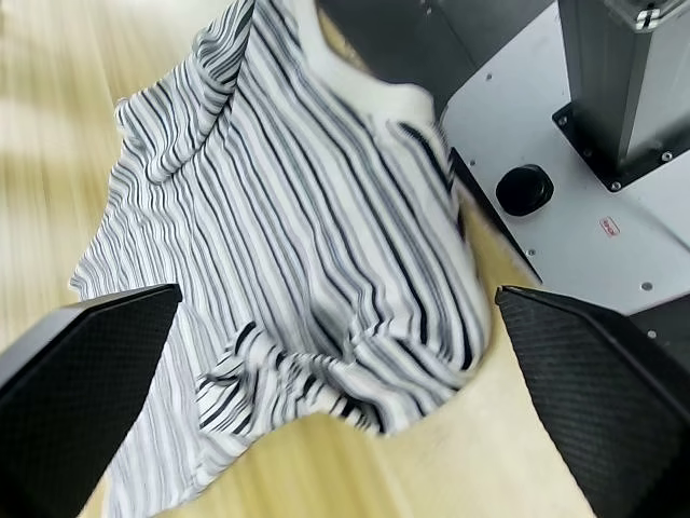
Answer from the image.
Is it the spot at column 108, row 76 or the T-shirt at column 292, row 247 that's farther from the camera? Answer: the spot at column 108, row 76
